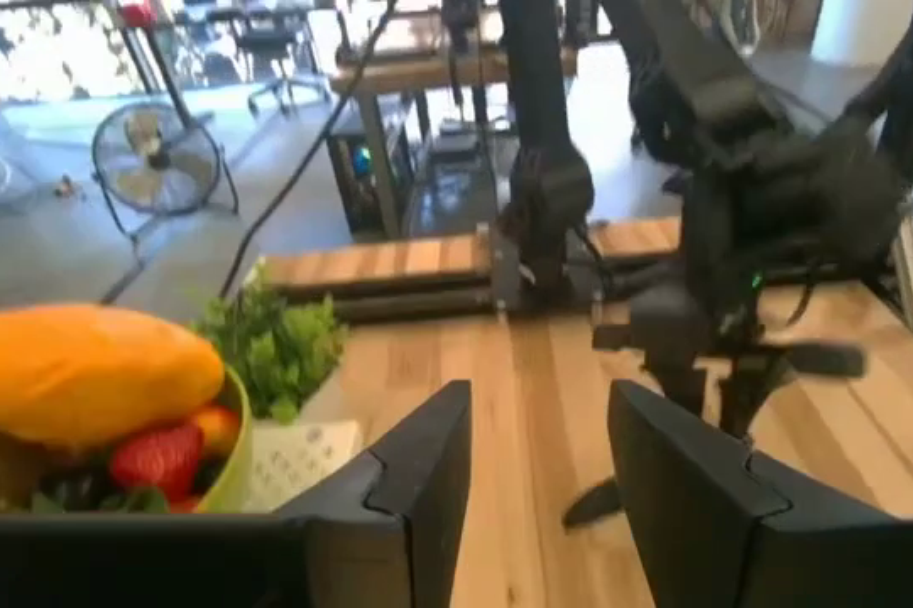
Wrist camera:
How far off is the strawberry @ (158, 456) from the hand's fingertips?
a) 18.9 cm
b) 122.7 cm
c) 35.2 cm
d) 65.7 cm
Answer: a)
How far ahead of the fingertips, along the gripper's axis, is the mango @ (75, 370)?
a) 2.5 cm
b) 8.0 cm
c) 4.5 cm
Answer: b)
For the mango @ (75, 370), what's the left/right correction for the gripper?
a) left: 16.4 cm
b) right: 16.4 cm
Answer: a)
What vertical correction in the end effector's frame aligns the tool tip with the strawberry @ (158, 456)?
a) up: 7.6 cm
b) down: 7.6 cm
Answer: b)
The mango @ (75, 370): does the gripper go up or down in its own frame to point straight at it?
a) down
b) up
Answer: a)
